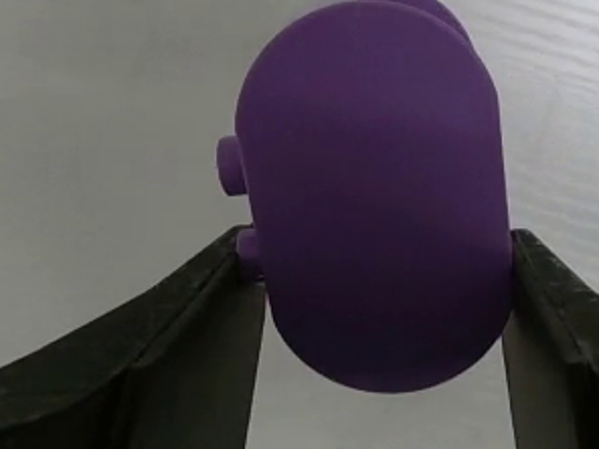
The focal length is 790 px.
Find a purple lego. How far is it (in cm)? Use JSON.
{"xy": [373, 168], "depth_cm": 11.7}
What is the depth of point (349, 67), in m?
0.115
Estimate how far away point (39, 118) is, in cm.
20.8
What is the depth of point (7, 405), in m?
0.068
